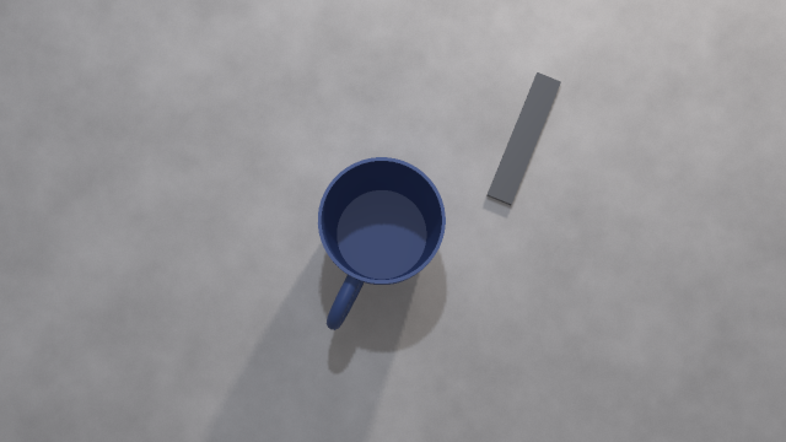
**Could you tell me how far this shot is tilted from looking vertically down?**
8°

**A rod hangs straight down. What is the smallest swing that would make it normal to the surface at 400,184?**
83°

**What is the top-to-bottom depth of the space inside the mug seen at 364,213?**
7.4 centimetres

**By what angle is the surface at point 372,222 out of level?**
0°

